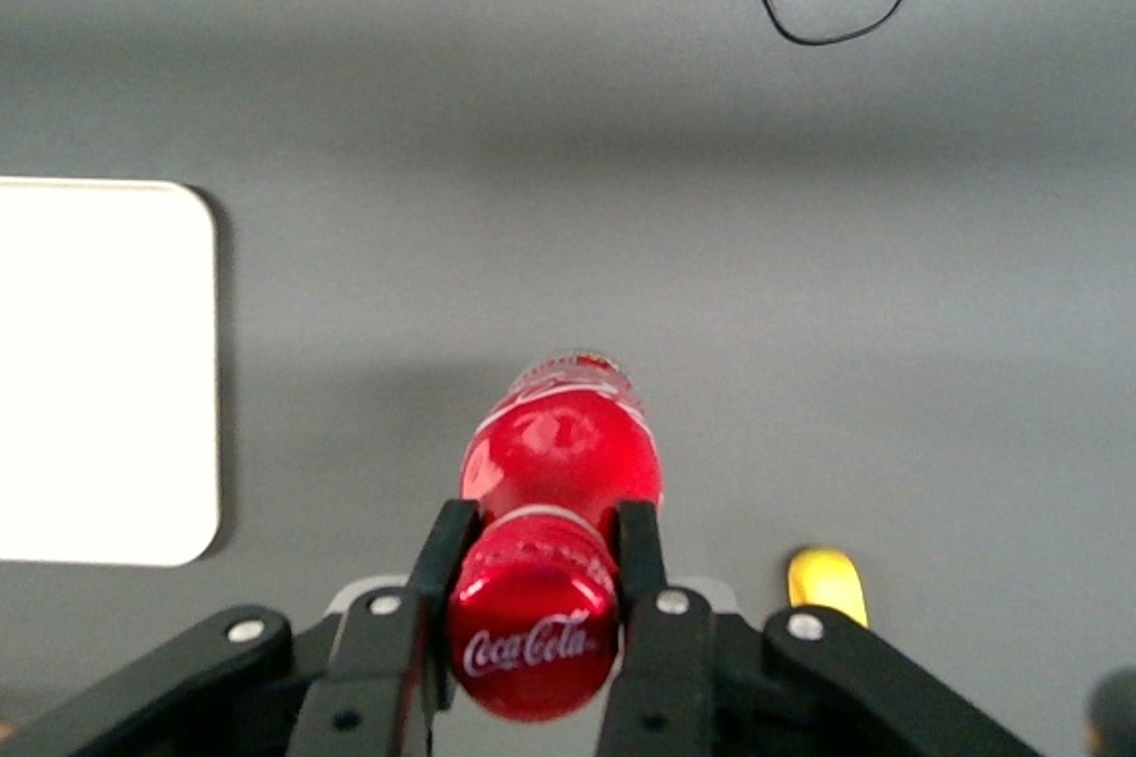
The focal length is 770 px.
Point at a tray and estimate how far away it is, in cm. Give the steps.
Position in the image: (74, 371)
Edge pixels: (81, 181), (81, 563)
Apparent size = 563 - 181 = 382 px
Real size ~ 26.7 cm
Depth = focal length * real size / apparent size = 770 * 26.7 / 382 = 53.8 cm
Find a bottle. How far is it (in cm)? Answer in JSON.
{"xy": [558, 541], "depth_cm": 11.9}
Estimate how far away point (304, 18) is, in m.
0.501
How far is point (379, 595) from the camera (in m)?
0.112
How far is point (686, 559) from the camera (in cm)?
53.1
